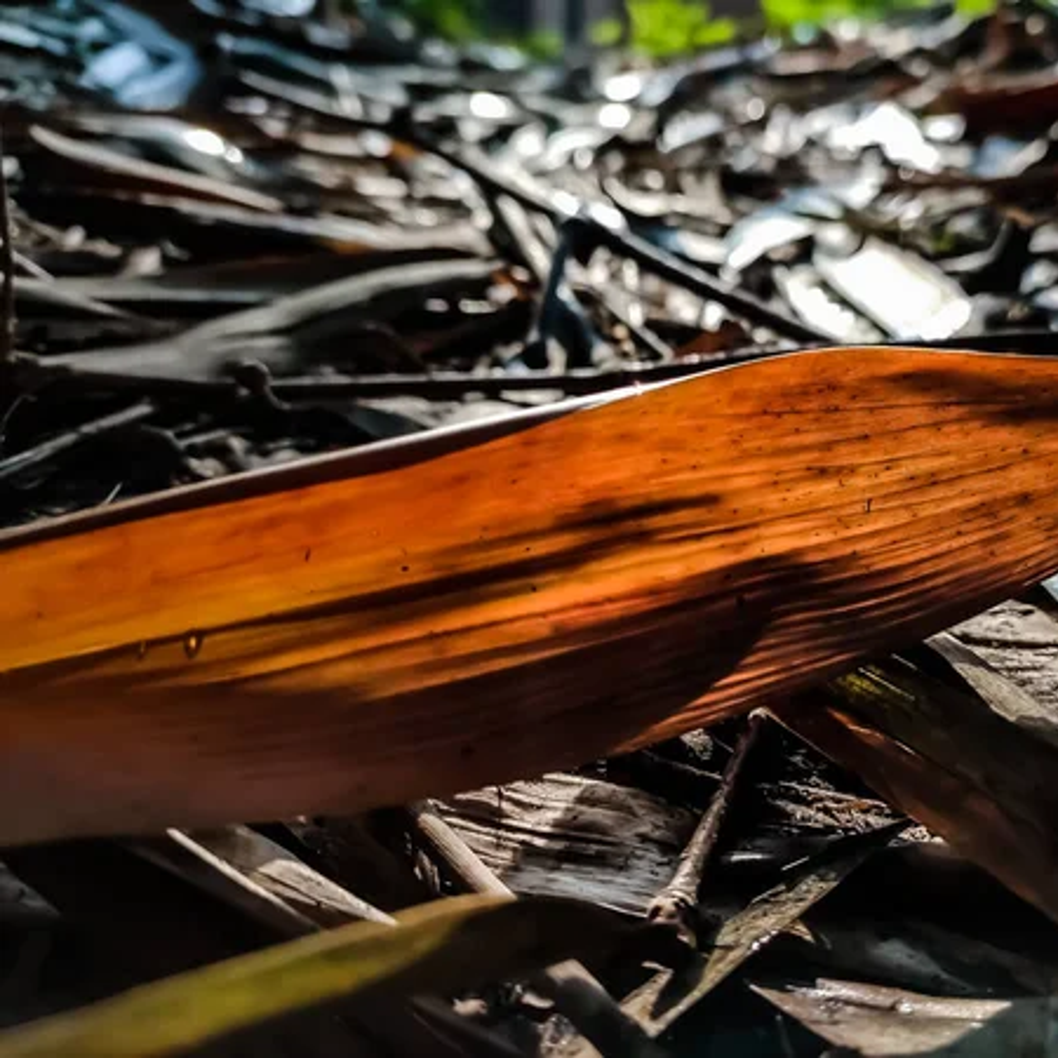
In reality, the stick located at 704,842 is 3 mm wide.
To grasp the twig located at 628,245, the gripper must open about 5 mm.
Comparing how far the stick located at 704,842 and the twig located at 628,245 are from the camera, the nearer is the stick.
